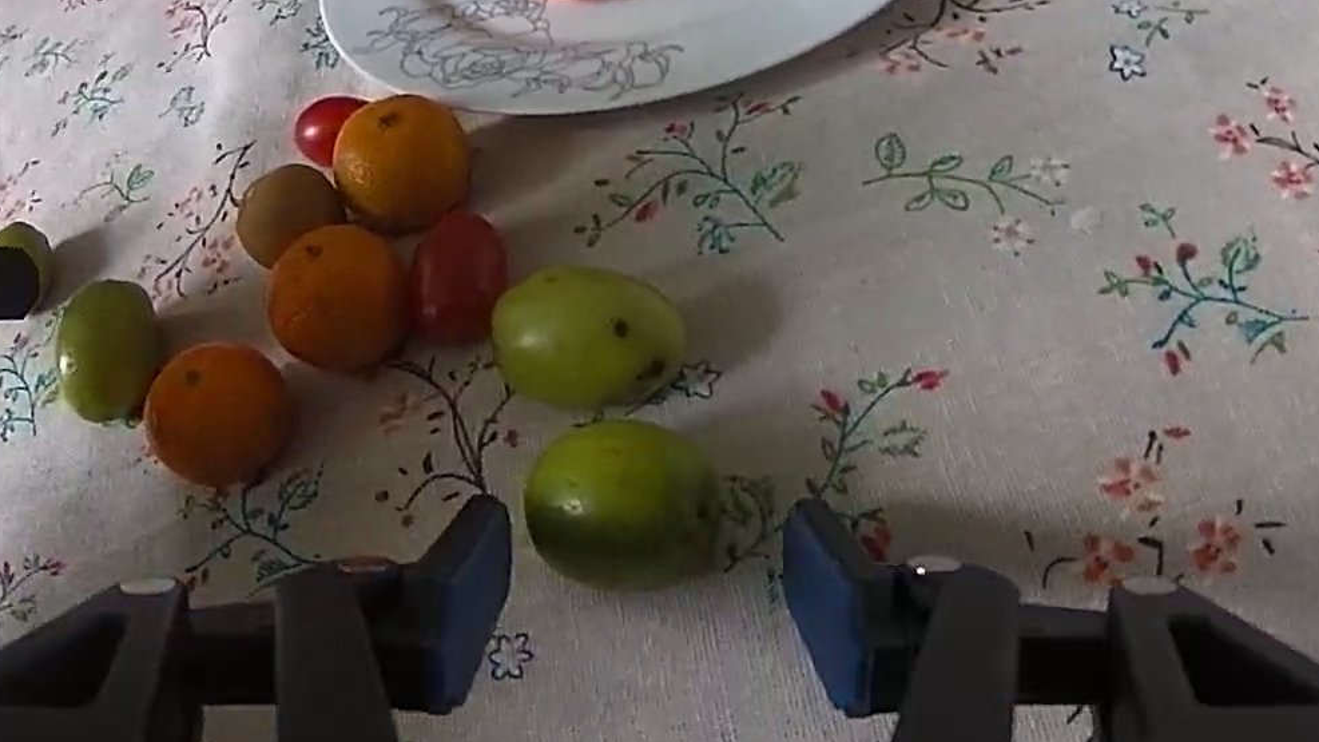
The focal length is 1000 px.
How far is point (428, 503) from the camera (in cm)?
19.3
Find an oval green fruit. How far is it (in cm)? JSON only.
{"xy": [108, 337], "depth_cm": 21.9}
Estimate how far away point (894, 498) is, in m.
0.170
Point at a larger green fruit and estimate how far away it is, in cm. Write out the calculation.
Location: (576, 337)
Edge pixels: (492, 338), (684, 338)
Span in pixels = 684 - 492 = 192 px
Real span ≈ 3.6 cm
Distance from the camera = focal length × real span / span in pixels = 1000 × 3.6 / 192 = 18.8 cm
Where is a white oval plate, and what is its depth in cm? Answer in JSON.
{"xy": [428, 6], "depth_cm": 28.2}
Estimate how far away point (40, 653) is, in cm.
7.0
